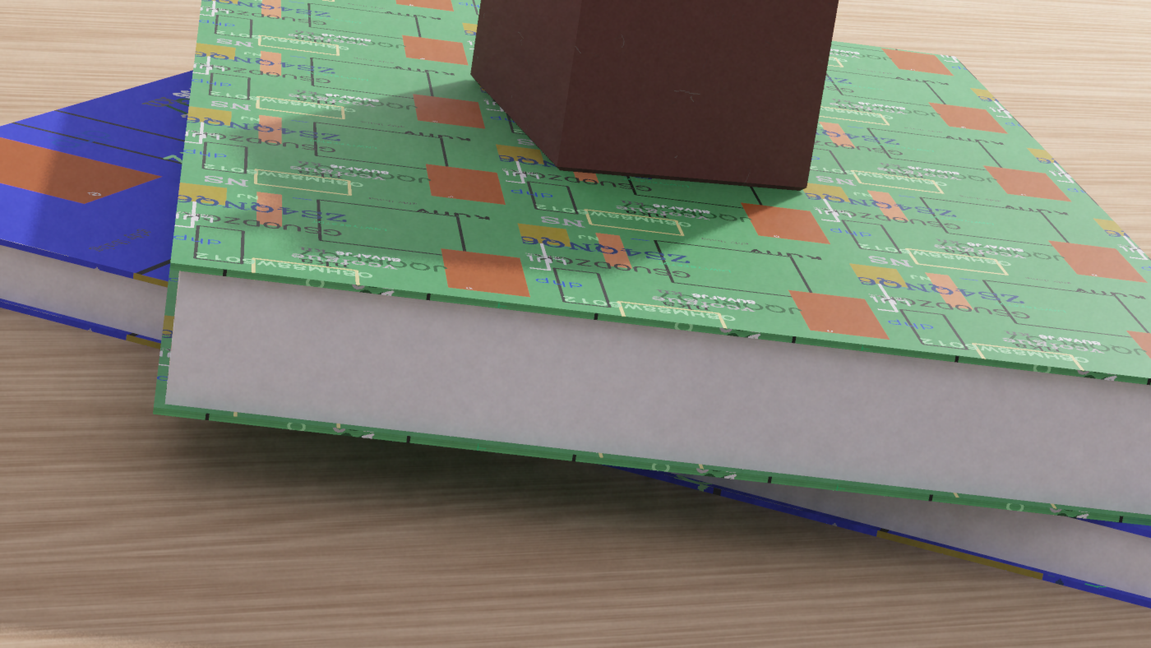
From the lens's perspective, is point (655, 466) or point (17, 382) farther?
point (17, 382)

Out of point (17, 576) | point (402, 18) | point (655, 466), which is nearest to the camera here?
point (17, 576)

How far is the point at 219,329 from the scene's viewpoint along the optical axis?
44.6 cm

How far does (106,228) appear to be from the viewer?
0.536m

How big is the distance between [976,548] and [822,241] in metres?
0.060

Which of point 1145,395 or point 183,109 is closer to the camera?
point 1145,395

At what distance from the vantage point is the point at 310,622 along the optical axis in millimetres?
412

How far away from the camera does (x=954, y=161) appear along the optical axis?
1.901 ft

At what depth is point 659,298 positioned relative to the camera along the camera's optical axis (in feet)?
1.511

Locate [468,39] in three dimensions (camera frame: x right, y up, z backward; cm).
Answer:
(-2.1, 5.4, -62.1)

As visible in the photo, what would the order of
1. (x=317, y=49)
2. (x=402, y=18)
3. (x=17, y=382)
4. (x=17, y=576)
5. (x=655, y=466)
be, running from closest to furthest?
(x=17, y=576), (x=655, y=466), (x=17, y=382), (x=317, y=49), (x=402, y=18)

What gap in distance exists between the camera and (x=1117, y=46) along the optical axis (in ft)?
3.030

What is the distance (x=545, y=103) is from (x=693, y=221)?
0.042 meters

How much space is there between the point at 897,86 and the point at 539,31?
120 mm

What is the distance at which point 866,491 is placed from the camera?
45.9 cm

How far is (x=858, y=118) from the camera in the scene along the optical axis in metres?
0.604

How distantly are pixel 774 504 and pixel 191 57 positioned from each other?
284mm

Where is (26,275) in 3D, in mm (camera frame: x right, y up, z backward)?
(-88, 8, -522)

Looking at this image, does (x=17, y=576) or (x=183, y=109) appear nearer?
(x=17, y=576)

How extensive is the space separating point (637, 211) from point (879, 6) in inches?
17.06

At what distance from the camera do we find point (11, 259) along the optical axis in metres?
0.522

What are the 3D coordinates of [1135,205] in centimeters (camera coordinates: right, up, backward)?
(12.5, 2.6, -72.3)

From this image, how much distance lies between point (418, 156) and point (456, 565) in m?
0.102
